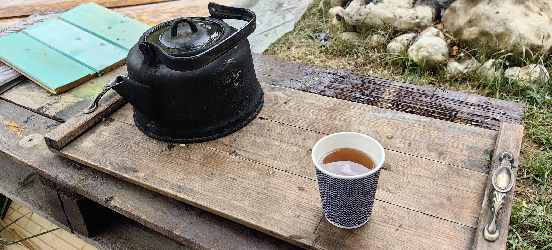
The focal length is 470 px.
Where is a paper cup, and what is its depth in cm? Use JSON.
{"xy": [348, 188], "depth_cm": 47.5}
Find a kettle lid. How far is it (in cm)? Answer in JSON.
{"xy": [186, 35], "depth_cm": 62.7}
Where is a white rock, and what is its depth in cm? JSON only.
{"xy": [528, 73], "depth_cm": 98.1}
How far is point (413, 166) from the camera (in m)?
0.59
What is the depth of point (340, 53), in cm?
119.0
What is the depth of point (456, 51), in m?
1.08
